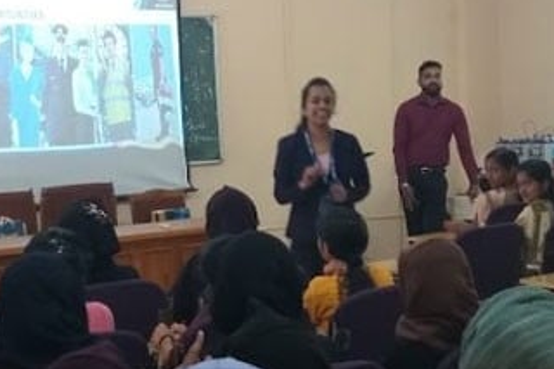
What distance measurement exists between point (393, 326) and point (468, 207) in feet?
18.6

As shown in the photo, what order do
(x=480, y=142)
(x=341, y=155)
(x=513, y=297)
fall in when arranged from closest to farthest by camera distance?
1. (x=513, y=297)
2. (x=341, y=155)
3. (x=480, y=142)

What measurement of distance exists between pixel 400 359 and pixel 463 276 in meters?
0.32

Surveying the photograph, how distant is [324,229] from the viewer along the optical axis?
4212 mm

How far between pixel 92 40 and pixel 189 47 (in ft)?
2.58

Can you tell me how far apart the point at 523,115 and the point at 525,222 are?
400 cm

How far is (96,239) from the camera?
463 centimetres

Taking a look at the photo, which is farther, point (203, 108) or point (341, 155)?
point (203, 108)

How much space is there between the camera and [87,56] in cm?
827

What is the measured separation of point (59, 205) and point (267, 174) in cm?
194

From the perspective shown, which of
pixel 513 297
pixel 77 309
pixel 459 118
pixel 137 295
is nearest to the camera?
pixel 513 297

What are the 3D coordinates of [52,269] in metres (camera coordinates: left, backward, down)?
(0.51, -2.66, 0.19)

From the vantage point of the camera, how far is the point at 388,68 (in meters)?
9.63

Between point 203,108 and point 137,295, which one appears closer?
point 137,295

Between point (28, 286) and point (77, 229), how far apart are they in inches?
77.9

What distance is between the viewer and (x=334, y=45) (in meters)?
9.38

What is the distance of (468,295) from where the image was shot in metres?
3.67

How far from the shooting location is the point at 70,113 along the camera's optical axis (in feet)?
27.0

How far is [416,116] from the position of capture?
27.5 feet

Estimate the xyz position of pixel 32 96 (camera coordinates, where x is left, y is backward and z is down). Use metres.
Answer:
(1.70, -8.07, -0.61)

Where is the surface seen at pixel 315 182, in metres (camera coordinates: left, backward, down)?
(-0.19, -5.72, -0.01)

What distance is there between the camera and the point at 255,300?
8.76ft

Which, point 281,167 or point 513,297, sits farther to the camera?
point 281,167
